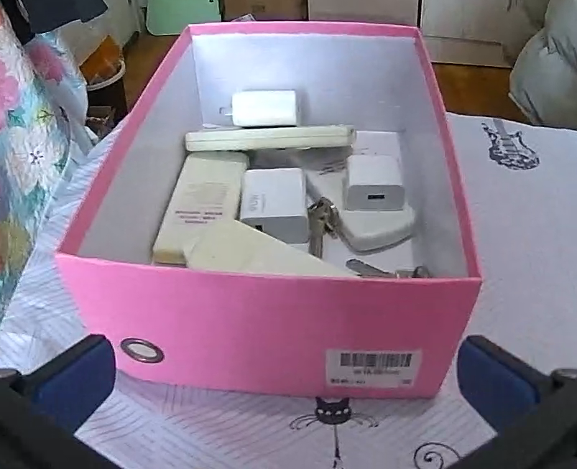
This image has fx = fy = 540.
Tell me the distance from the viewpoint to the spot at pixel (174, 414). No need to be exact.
30 centimetres
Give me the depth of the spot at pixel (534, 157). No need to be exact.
47 centimetres
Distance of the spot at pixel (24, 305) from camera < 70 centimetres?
yep
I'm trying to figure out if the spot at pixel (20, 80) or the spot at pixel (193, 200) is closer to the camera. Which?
the spot at pixel (193, 200)
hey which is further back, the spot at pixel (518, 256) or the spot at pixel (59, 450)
the spot at pixel (518, 256)
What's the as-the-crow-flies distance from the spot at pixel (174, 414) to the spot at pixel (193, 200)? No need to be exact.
18 centimetres
